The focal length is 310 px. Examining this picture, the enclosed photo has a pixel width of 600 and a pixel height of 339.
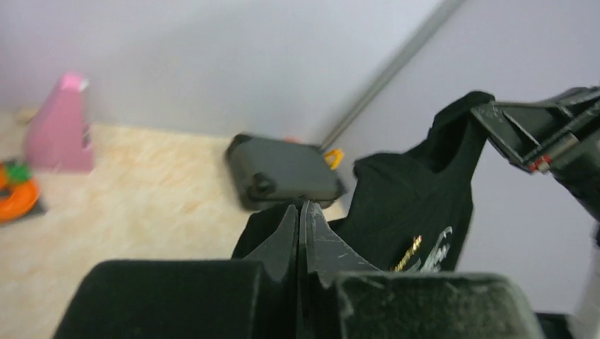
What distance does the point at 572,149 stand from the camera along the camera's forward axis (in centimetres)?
29.8

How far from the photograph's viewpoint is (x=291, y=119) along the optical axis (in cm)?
104.5

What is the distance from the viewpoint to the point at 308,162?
3.108 ft

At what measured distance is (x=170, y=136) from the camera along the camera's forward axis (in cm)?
83.9

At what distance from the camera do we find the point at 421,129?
96.5 cm

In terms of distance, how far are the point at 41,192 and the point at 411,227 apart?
65.4cm

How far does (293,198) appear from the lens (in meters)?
0.856

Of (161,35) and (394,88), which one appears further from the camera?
(394,88)

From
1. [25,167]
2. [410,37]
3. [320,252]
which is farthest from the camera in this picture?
[410,37]

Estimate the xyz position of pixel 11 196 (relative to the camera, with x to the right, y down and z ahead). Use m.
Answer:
(-0.495, 0.046, 0.510)

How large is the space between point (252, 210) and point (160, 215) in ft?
0.760

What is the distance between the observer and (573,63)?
0.687 m

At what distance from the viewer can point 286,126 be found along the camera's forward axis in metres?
1.068

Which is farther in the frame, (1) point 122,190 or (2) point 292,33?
(2) point 292,33

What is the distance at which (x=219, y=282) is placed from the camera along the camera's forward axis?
3.2 centimetres

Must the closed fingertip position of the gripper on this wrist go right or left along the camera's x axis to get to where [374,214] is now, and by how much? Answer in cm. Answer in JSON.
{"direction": "right", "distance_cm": 6.0}

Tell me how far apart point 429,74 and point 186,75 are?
27.90 inches

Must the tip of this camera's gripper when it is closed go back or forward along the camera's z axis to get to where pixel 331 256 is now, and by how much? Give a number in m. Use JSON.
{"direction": "back", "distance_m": 0.064}

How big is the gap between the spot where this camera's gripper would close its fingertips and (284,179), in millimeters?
673

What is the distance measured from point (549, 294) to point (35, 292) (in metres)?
1.036

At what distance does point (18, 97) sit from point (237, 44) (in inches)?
18.31

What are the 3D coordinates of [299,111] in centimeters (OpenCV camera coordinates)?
(-1.8, -19.7, 103.3)

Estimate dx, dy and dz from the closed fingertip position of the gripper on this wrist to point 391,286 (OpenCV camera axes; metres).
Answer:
(0.009, -0.007, -0.117)

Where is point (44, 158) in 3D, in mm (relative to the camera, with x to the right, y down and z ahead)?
(-491, -21, 570)

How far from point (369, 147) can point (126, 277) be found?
1106mm

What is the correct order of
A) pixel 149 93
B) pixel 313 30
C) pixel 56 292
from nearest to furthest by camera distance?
pixel 56 292, pixel 149 93, pixel 313 30

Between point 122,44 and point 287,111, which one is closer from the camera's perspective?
point 122,44
